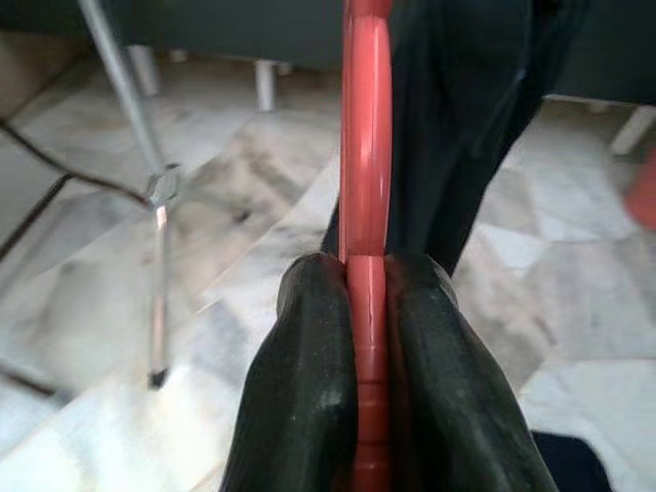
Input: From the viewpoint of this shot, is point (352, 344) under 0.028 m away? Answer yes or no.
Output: No
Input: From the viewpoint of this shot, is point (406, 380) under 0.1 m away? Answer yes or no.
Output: Yes
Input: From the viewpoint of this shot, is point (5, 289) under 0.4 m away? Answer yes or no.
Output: No
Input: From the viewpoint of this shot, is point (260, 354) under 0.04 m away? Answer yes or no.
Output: No
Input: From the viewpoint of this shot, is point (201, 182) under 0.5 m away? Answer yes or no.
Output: No
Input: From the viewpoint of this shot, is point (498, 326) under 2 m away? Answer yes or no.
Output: Yes
